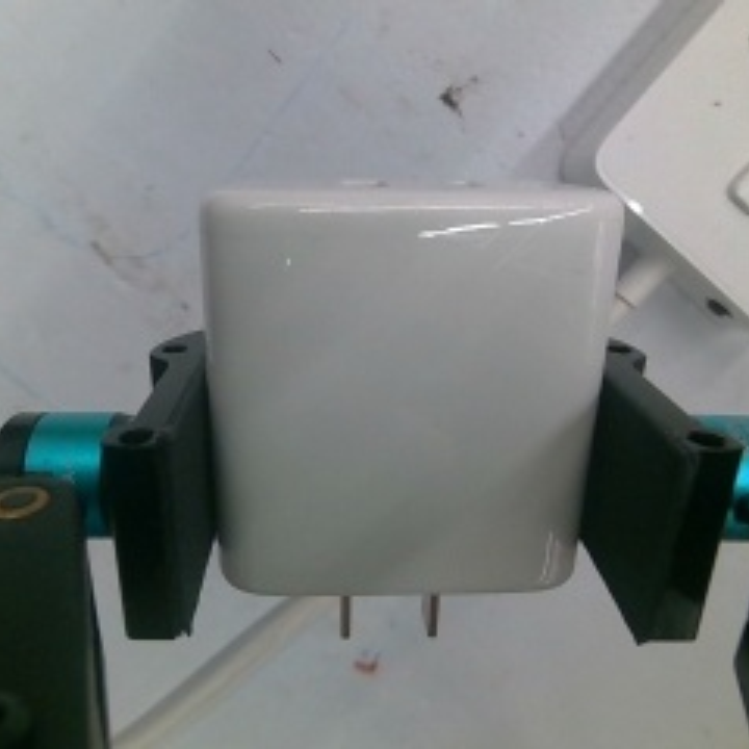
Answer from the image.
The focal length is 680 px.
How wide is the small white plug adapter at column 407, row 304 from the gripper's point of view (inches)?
1.9 inches
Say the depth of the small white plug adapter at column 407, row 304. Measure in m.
0.081 metres
